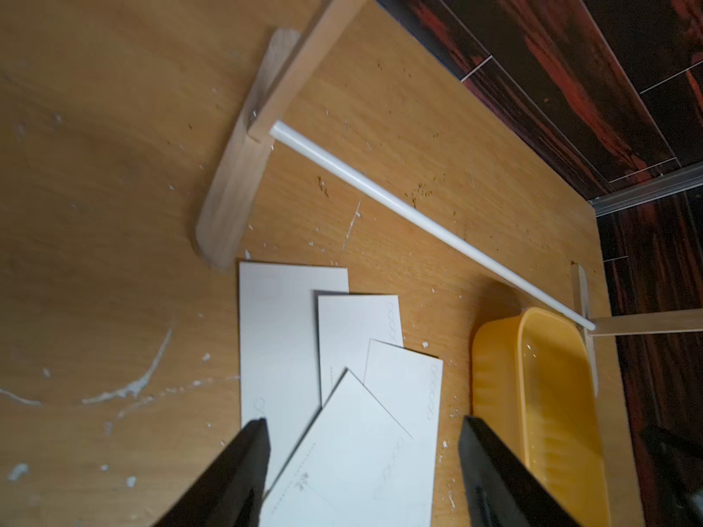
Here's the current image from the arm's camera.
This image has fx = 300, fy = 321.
the depth at the spot at <260, 474>? Answer in a sentence. The spot at <260, 474> appears at a camera distance of 0.089 metres.
What is the distance between the camera and the spot at <458, 23>? Answer in a sentence. The spot at <458, 23> lies at roughly 0.412 metres from the camera.
Is the spot at <440, 173> less than 0.78 metres away from where the picture was taken? (Y/N) Y
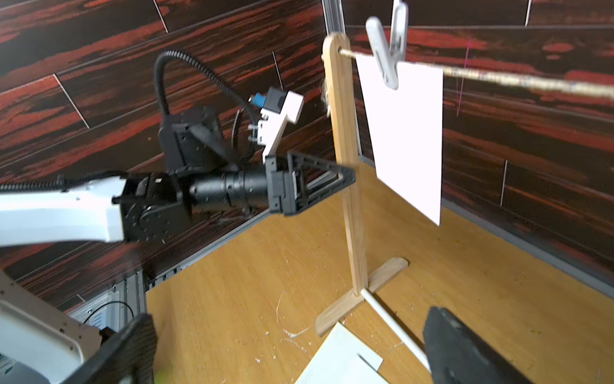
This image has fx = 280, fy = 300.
the depth at the spot at <477, 137>? Answer in a sentence. The spot at <477, 137> appears at a camera distance of 0.589 metres.
What is the distance between the camera and the spot at <179, 191>? Answer in a sentence. The spot at <179, 191> lies at roughly 0.331 metres from the camera.
Is the spot at <208, 340> less than 1 metre away from where the picture was taken? (Y/N) Y
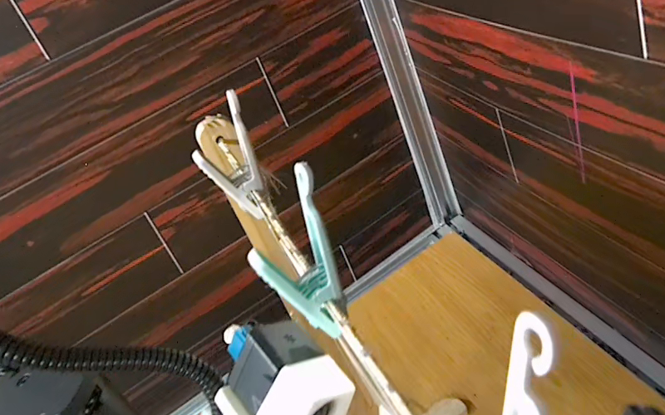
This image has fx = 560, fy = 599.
the depth at the spot at <145, 322>? Answer in a sentence. The spot at <145, 322> appears at a camera distance of 0.884 metres.
What is the distance between the camera and the spot at <315, 114>? Answer in a sentence. The spot at <315, 114> lies at roughly 0.862 metres from the camera.
Is the spot at <455, 148> less than 0.4 metres away from where the picture was taken? (Y/N) N
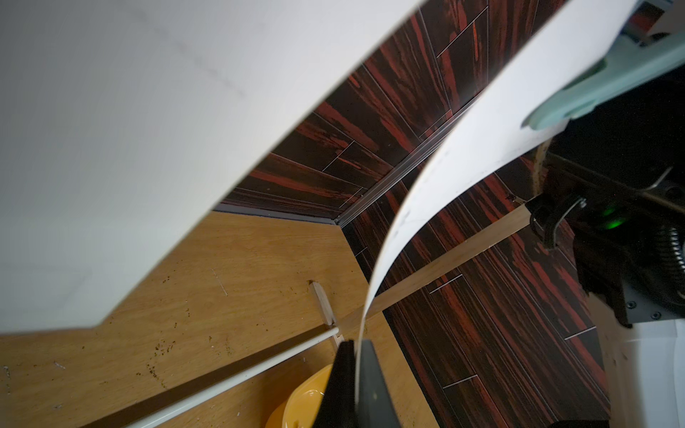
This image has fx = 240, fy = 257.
the depth at the spot at <590, 357>? Answer in a sentence. The spot at <590, 357> appears at a camera distance of 0.533 metres.
What is the distance between the camera and the spot at <477, 77>? Answer in a sentence. The spot at <477, 77> lies at roughly 0.583 metres from the camera.
Is the spot at <365, 199> less than 0.51 metres away from where the picture was taken? (Y/N) N
